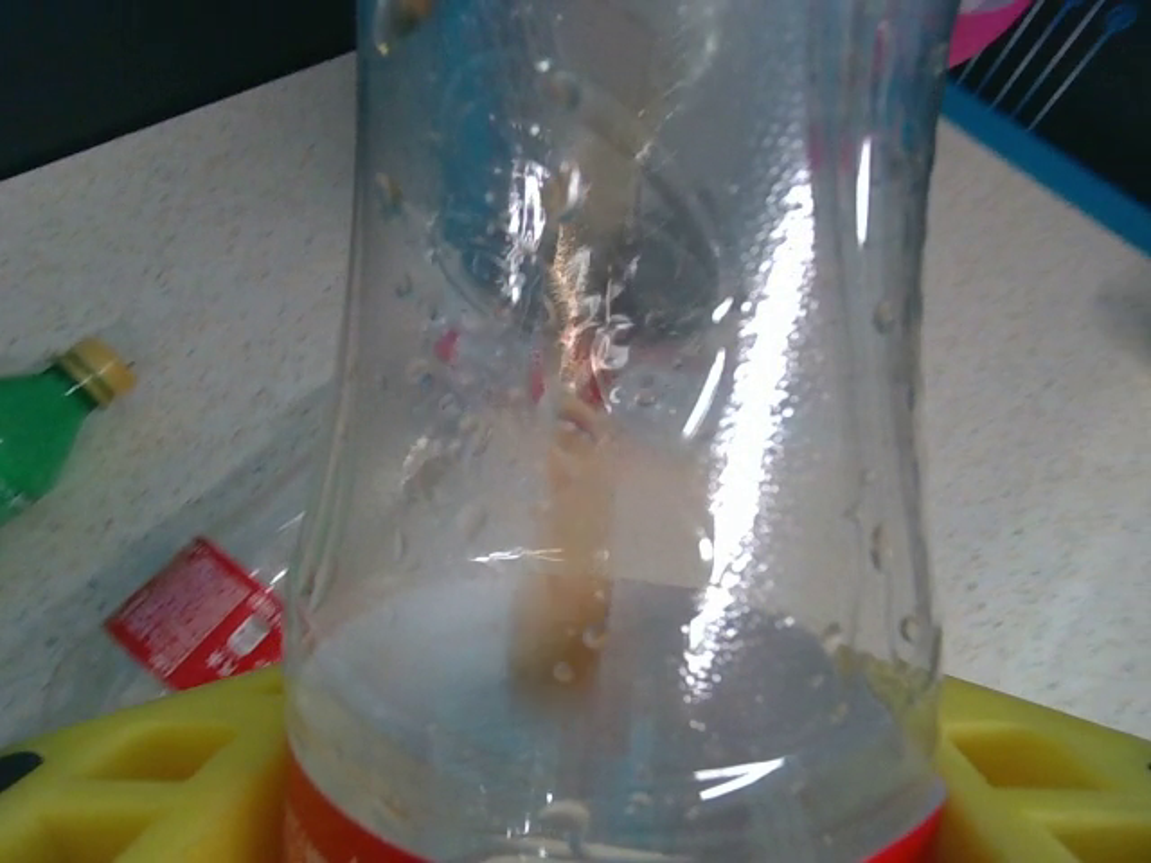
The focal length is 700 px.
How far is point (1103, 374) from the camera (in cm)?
45.5
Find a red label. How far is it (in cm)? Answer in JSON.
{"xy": [202, 624], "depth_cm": 25.3}
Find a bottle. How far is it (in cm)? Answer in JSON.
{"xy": [45, 405], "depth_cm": 30.7}
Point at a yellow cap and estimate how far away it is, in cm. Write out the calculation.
Location: (90, 364)
Edge pixels: (83, 385), (114, 353)
Apparent span = √((114 - 83)² + (385 - 353)²) = 45 px
Actual span ≈ 2.0 cm
Distance from the camera = focal length × actual span / apparent span = 700 × 2.0 / 45 = 31.1 cm
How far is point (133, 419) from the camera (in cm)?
35.4
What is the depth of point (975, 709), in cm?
7.2
